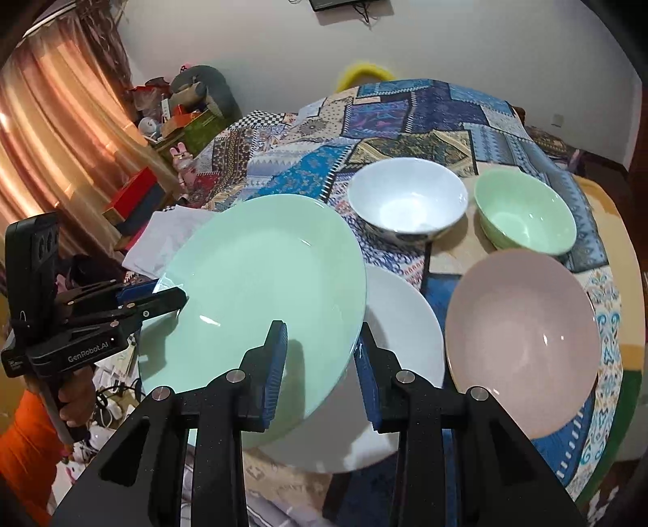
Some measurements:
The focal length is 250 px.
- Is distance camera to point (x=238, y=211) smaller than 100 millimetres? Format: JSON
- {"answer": false}
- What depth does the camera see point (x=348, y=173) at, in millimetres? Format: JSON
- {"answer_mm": 397}
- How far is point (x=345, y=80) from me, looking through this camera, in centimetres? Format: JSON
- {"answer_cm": 115.3}
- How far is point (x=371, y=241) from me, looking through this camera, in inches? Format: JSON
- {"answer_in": 11.3}
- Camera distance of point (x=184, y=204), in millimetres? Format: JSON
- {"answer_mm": 938}
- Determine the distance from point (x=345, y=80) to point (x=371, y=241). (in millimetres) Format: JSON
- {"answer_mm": 1379}
